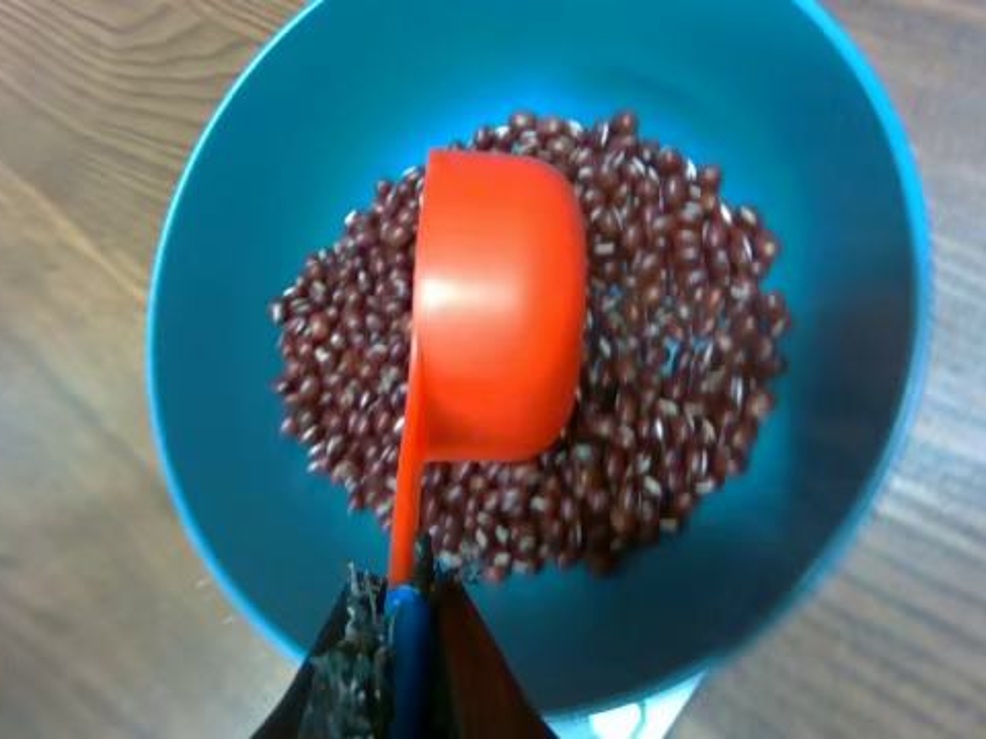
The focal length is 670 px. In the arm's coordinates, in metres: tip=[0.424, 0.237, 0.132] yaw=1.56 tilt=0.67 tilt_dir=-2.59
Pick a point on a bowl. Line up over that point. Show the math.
Bowl: pixel (381, 74)
Spot straight below the gripper: (554, 539)
Offset right in the image ≈ -0.038 m
Offset up in the image ≈ 0.124 m
Image right, in the arm's axes = (cos(yaw), sin(yaw)) = (cos(1.56), sin(1.56)) = (0.011, 1.000)
Image up, in the arm's axes = (-sin(yaw), cos(yaw)) = (-1.000, 0.011)
Move = offset right × image right + offset up × image up = -0.038 × (0.011, 1.000) + 0.124 × (-1.000, 0.011) = (-0.124, -0.037) m
Target = tip + move = (0.424, 0.237) + (-0.124, -0.037) = (0.300, 0.200) m
Distance to move = √((-0.124)² + (-0.037)²) = 0.129 m
Already lined up (within 0.02 m)? 0.129 ≥ 0.02, so no
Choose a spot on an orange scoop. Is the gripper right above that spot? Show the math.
Orange scoop: pixel (500, 243)
Spot straight below the gripper: (554, 539)
Offset right in the image ≈ 0.008 m, after correcting for the viewing angle (in raw pixels, the point is left of the landing spot)
Offset up in the image ≈ 0.057 m
Image right, in the arm's axes = (cos(yaw), sin(yaw)) = (cos(1.56), sin(1.56)) = (0.011, 1.000)
Image up, in the arm's axes = (-sin(yaw), cos(yaw)) = (-1.000, 0.011)
Move = offset right × image right + offset up × image up = 0.008 × (0.011, 1.000) + 0.057 × (-1.000, 0.011) = (-0.057, 0.009) m
Target = tip + move = (0.424, 0.237) + (-0.057, 0.009) = (0.367, 0.246) m
Distance to move = √((-0.057)² + 0.009²) = 0.058 m
Lined up (within 0.02 m)? 0.058 ≥ 0.02, so no
